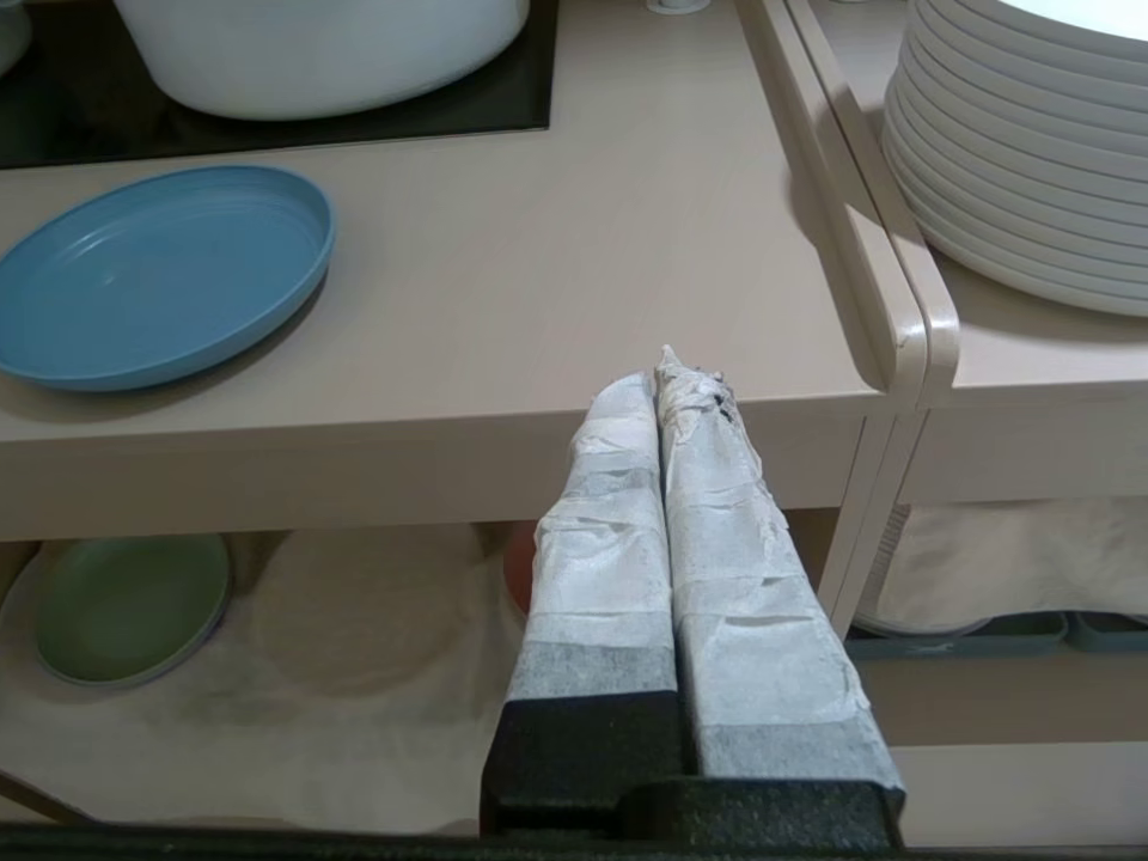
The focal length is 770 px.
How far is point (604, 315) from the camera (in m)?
0.396
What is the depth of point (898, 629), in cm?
74.0
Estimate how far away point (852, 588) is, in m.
0.496
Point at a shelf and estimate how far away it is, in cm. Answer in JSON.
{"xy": [398, 765], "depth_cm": 74.0}
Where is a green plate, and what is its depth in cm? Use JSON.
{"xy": [129, 608], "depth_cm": 79.6}
